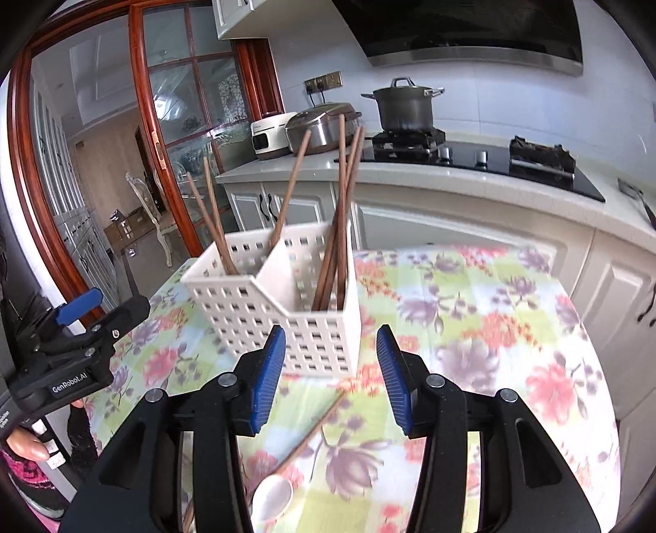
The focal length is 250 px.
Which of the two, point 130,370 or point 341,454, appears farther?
point 130,370

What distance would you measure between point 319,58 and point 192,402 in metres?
1.536

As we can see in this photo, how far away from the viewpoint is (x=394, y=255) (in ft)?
1.444

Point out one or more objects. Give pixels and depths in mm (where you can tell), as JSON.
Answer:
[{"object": "chopstick", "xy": [309, 435], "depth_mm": 210}, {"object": "white spoon", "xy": [272, 497]}]

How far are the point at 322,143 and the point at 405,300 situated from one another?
860mm

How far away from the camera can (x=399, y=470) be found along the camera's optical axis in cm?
16.6

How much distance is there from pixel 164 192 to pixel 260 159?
562mm

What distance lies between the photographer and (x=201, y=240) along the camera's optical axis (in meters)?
1.373

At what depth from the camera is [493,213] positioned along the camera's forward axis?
1.573 feet

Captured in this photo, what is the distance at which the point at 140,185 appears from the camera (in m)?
1.968

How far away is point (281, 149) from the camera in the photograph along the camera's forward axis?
114.1cm

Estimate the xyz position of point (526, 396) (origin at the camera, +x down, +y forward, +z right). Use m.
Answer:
(0.133, 0.182, 0.208)

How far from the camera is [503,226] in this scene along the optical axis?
1.579 ft

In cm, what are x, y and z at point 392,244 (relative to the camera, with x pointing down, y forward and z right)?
(-7.8, 74.3, 18.9)

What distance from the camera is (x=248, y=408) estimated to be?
0.068 meters

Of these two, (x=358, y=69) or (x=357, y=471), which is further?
(x=358, y=69)

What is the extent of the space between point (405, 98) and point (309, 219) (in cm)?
55.7

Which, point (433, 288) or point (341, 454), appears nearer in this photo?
point (341, 454)
